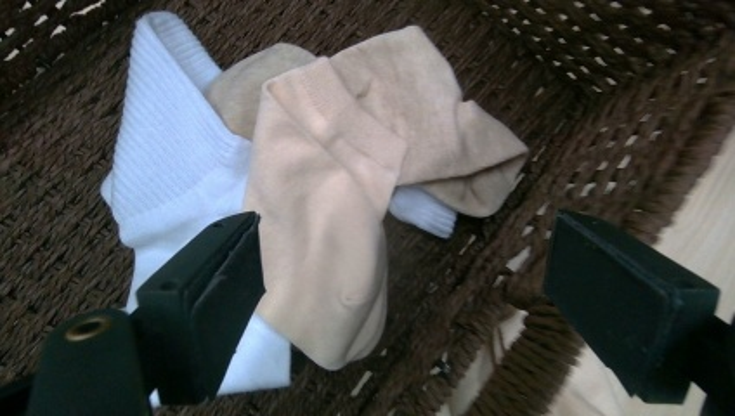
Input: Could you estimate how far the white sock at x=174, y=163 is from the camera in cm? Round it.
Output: 18
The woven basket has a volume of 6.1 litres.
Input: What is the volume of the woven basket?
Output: 6.1 litres
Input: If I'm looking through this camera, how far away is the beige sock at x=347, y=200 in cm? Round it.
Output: 18
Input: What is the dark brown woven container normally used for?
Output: It is normally used for holding or storing household items.
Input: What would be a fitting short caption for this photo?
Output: White and beige socks in a basket
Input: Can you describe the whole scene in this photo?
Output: White and beige socks lie in a loose pile inside a dark brown woven basket. Two dark gripper jaws reach in from the left and right edges of the view. A pale surface shows outside the basket on the right.
